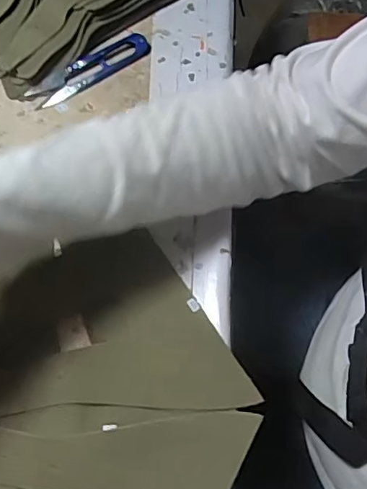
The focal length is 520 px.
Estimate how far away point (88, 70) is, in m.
0.42
